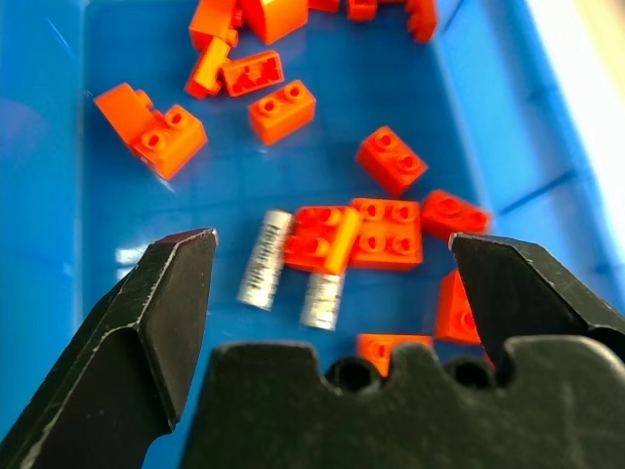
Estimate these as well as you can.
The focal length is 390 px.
Q: Tell me the actual length of the battery at (261, 277). In centimetres, please. Round it. Return JSON.
A: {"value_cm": 4}
Q: the depth at the battery at (261, 277) (centimetres)? Round it. Return JSON.
A: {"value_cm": 17}
